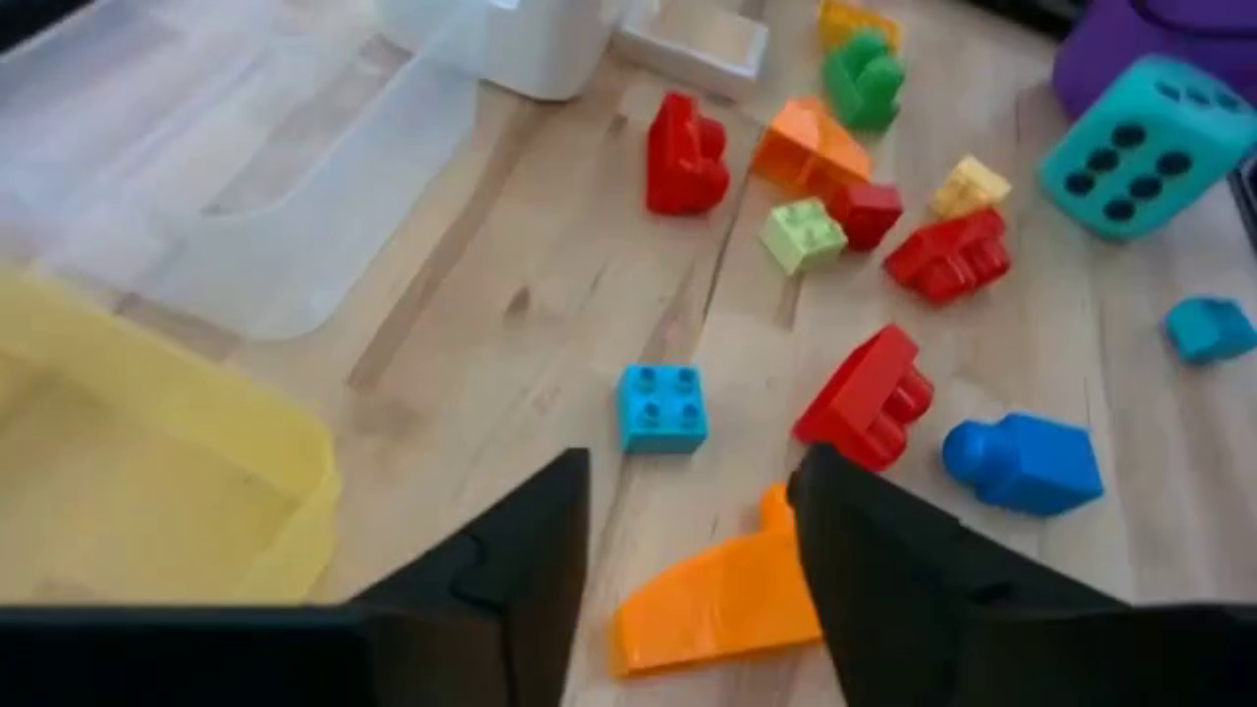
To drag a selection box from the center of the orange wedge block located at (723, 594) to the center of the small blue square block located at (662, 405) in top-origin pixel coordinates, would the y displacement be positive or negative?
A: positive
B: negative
B
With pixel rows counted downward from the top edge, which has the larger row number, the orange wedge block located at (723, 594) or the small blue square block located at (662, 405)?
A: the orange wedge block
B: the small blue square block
A
